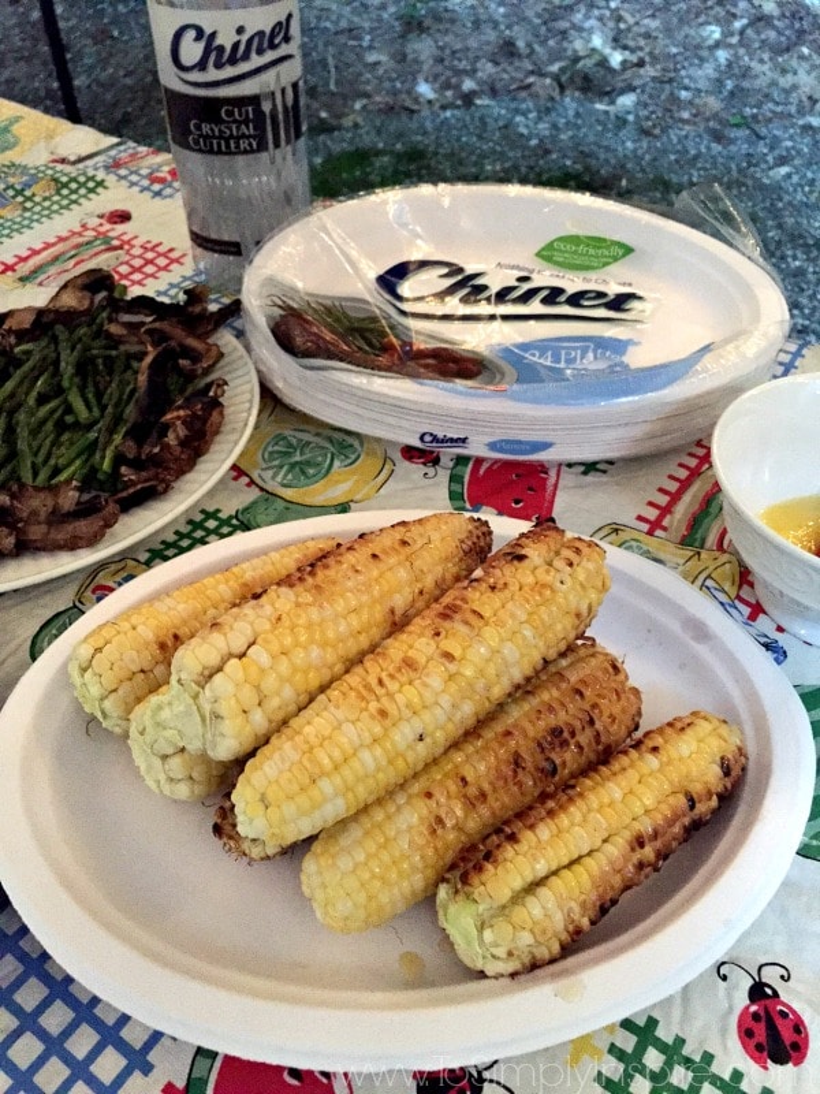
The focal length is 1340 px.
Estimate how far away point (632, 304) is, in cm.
70.8
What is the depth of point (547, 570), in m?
0.502
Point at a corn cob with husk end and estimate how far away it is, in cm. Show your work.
Pixel: (422, 687)
Endpoints: (228, 845), (600, 547)
Span in pixels = sqrt((600 - 228)^2 + (845 - 547)^2) = 477 px
True span: about 17.0 cm
Depth = focal length * true span / span in pixels = 1340 * 17.0 / 477 = 47.8 cm
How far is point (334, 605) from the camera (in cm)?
49.3
